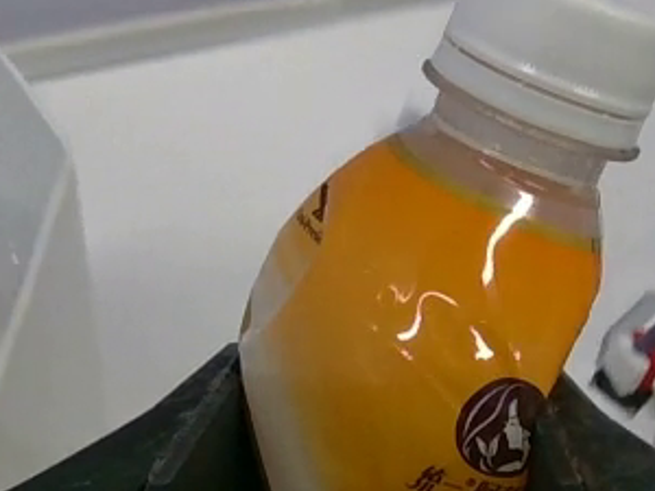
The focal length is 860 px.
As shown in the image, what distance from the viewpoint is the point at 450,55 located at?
111 millimetres

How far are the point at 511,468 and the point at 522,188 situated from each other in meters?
0.036

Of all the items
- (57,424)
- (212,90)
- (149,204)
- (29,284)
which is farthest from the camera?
(212,90)

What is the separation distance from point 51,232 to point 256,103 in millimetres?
402

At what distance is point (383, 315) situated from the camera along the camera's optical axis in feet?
0.350

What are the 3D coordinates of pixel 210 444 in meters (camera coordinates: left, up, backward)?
(0.014, -0.025, -0.107)

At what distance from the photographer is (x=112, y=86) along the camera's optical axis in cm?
64.0

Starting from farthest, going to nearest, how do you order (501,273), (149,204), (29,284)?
(149,204) > (29,284) > (501,273)

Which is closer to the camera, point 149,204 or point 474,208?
point 474,208

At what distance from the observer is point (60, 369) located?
11.26 inches

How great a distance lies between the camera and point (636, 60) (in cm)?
10.4

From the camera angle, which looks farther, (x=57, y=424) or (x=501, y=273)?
(x=57, y=424)

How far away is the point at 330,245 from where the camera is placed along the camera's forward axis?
0.368 ft

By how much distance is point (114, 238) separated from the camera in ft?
1.895

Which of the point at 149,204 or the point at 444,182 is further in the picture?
the point at 149,204

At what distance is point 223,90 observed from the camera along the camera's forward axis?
64.6 centimetres

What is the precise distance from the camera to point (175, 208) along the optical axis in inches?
23.33

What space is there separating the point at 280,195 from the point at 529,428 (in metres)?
0.499

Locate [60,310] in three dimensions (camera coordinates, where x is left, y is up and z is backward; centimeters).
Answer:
(8.3, -2.1, -27.6)

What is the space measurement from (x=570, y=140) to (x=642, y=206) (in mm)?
551

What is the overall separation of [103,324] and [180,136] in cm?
15.2

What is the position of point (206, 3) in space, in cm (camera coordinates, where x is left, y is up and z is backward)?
(9.0, 18.3, -66.3)

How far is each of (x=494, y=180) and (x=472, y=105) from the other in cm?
1.0
